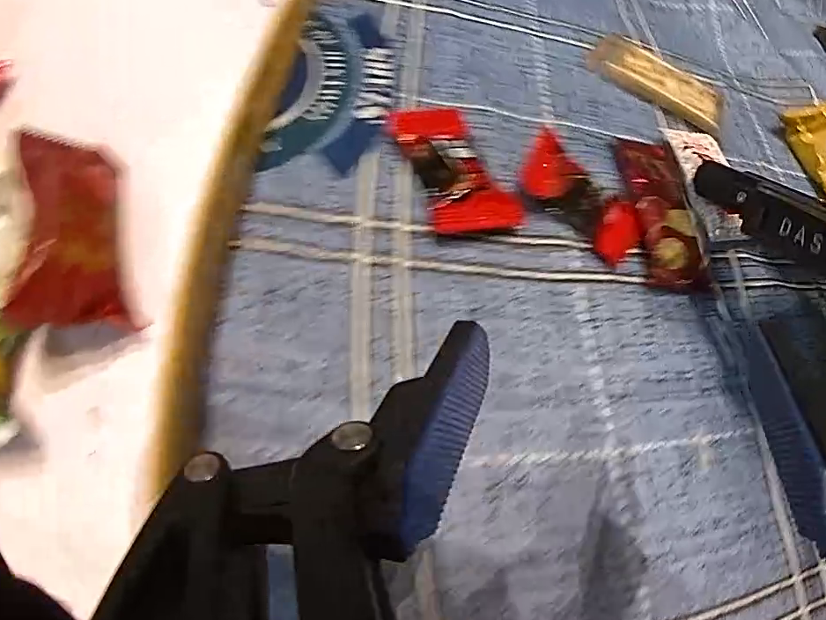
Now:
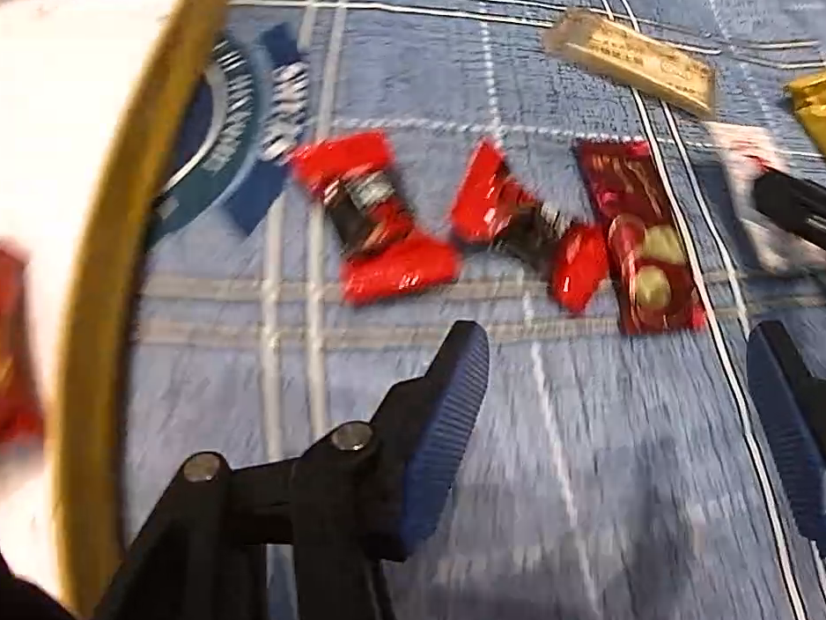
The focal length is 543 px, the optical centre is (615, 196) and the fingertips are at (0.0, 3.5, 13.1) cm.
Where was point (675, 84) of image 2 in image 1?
[691, 104]
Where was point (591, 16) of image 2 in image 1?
[623, 42]
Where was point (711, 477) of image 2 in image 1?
[720, 411]
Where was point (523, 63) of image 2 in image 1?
[569, 74]
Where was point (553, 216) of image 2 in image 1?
[597, 188]
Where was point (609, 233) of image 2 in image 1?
[639, 210]
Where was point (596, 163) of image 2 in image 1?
[629, 155]
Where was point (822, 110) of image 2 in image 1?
[810, 138]
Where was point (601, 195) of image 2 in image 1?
[633, 179]
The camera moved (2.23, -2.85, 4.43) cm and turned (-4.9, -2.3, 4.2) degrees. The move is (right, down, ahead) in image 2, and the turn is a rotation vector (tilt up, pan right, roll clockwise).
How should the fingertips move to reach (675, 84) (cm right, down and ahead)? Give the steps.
In image 1: (691, 104)
Lens distortion: small
With the camera's turn undone = (691, 104) rotated by (4.9, 2.3, -4.2) degrees = (706, 48)
Disparity in y = 48 − 84 = -36 px
Pixels from centre = 48 − 196 = -148 px
Depth = (focal length × move down − pixels from centre × move ahead) ÷ disparity = (543 × (-2.85) − (-148) × 4.43) ÷ (-36) = (-1547.55 − (-655.64)) ÷ (-36) = -891.91 ÷ (-36) = 24.8 cm
Right of the camera = (x − centre x) × depth ÷ focal length = (675 − 615) × 24.8 ÷ 543 = 2.7 cm
Down from the camera = (y − centre y) × depth ÷ focal length = (84 − 196) × 24.8 ÷ 543 = -5.1 cm
From the fingertips = (right, down, depth) − fingertips = (2.7, -5.1, 24.8) − (0.0, 3.5, 13.1) = (2.7, -8.6, 11.7) cm
Between the fingers? no
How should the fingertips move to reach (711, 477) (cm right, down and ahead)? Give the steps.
In image 1: (720, 411)
Lens distortion: too large to triangulate
Depth ≈ 16.0 cm
Right of the camera ≈ 3.2 cm
Down from the camera ≈ 9.3 cm
From the fingertips = (right, down, depth) − fingertips = (3.2, 9.3, 16.0) − (0.0, 3.5, 13.1) = (3.2, 5.8, 2.9) cm
Between the fingers? no
